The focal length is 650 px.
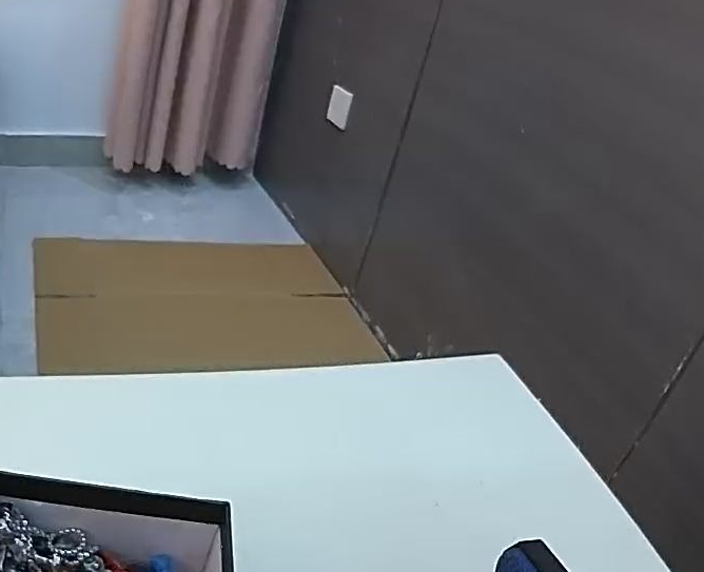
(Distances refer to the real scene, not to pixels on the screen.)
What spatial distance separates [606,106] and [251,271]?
0.878 metres

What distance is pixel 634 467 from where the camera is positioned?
78.8 centimetres

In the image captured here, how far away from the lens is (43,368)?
3.253ft

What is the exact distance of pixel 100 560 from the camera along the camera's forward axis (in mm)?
244

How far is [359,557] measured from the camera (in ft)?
1.068

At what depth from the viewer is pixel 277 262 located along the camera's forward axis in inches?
60.01

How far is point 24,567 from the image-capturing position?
0.737ft

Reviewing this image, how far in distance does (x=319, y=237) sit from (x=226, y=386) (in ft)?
3.869

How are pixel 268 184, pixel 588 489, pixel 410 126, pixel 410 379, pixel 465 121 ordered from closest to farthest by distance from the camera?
1. pixel 588 489
2. pixel 410 379
3. pixel 465 121
4. pixel 410 126
5. pixel 268 184

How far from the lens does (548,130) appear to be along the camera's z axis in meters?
0.948

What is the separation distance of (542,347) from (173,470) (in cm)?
73.2

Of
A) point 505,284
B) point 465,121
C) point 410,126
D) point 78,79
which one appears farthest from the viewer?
point 78,79

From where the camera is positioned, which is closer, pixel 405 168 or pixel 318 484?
pixel 318 484

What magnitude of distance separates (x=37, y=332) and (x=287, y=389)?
81.8cm

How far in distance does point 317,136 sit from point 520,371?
84.8 centimetres

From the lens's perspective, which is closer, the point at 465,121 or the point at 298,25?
the point at 465,121

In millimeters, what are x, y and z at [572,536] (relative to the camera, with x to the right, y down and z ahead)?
(149, 155, 383)

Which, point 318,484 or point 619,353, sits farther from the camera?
point 619,353

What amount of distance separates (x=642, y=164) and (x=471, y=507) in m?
0.602

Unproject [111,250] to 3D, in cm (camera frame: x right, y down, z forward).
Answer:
(-53.0, -8.6, 137.3)

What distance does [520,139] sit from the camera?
1.003 m

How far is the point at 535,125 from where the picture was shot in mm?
970

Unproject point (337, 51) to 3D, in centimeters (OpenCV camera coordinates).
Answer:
(-1.6, -56.6, 150.1)
